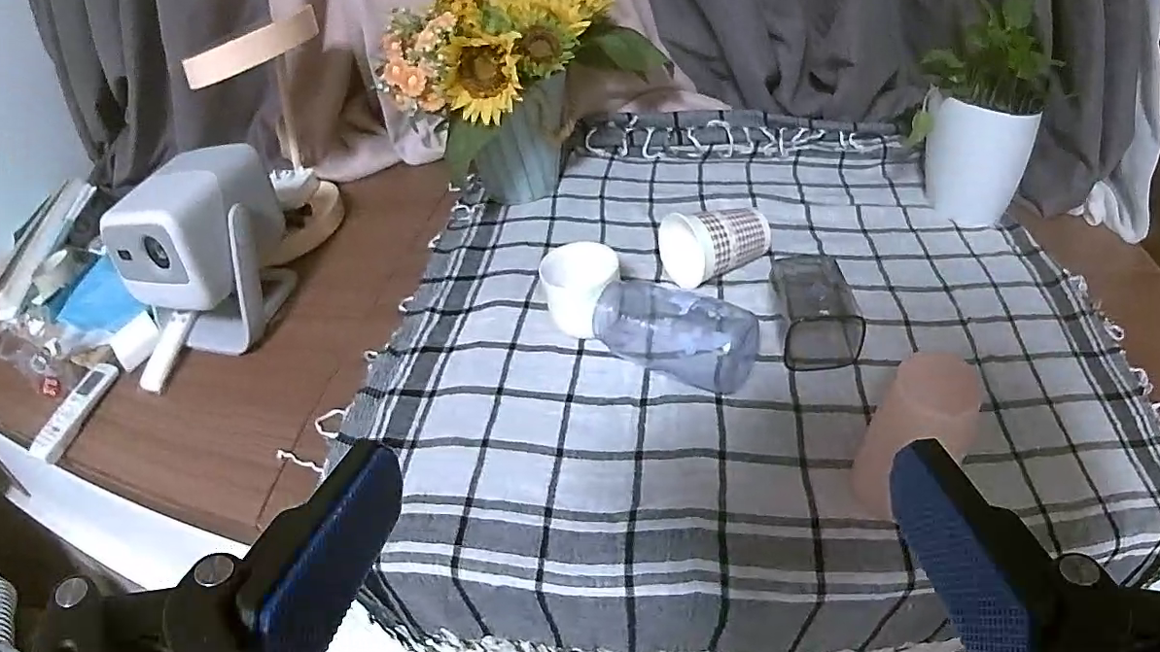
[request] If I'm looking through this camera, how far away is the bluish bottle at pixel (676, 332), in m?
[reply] 0.439 meters.
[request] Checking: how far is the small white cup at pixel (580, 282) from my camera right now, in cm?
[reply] 52.1 centimeters.
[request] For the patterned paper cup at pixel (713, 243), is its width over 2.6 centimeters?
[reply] Yes.
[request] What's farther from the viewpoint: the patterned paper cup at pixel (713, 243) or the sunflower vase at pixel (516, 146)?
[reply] The sunflower vase.
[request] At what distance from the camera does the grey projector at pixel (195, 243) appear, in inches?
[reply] 17.0 inches.
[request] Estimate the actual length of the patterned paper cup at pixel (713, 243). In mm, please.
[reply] 108 millimeters.
